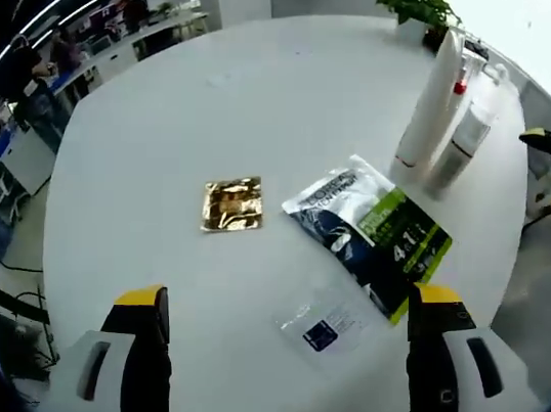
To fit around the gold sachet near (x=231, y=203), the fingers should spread 6.5 centimeters.
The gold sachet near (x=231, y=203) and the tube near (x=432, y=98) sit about 22.0 centimeters from each other.
